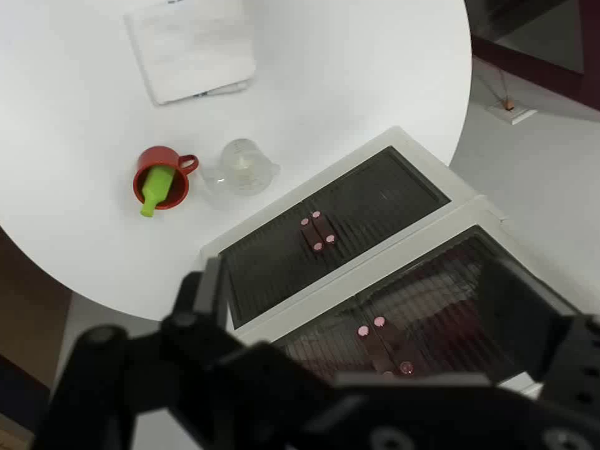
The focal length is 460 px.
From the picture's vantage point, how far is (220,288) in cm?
13.5

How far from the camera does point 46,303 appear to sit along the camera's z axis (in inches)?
58.22

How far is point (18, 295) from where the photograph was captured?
1.38 m

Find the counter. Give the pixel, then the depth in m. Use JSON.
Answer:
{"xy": [52, 93], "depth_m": 0.704}

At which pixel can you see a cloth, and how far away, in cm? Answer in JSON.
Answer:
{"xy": [192, 49], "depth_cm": 72.1}

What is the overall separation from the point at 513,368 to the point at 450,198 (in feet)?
0.88

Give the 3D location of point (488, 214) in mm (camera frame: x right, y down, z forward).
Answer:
(260, -14, 658)

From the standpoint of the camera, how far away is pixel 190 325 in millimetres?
111

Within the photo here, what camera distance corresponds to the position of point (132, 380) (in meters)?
0.10

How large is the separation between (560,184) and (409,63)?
50.2 centimetres

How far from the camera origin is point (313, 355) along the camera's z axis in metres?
0.66

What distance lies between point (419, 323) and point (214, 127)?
475 mm

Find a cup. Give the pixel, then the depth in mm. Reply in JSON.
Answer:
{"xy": [245, 167], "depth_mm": 831}

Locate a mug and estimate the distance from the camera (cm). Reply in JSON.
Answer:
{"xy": [157, 154], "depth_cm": 78.2}

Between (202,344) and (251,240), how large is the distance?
0.79 metres

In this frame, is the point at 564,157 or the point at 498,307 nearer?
the point at 498,307

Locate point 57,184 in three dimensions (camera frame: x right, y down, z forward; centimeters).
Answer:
(-43.1, -7.2, 78.5)

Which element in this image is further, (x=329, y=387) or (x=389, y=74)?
(x=389, y=74)

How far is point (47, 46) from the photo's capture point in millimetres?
665

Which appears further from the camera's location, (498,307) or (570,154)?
(570,154)

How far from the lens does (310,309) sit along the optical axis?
0.71m
